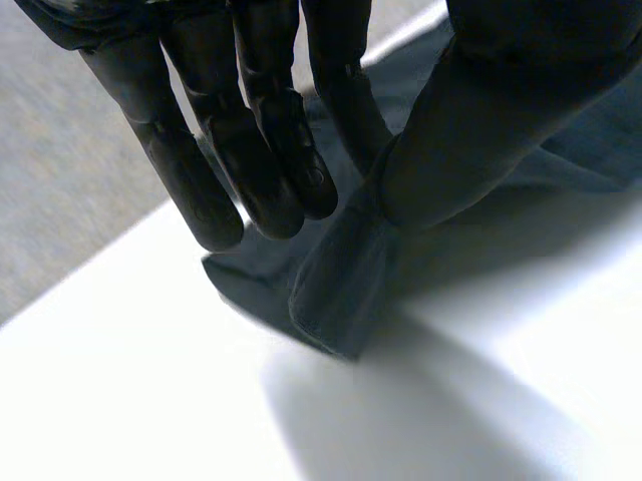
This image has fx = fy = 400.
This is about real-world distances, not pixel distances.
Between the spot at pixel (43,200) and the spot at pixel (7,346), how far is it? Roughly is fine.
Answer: Around 22 cm.
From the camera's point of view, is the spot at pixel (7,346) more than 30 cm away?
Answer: Yes.
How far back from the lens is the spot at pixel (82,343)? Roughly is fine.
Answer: Around 50 cm.
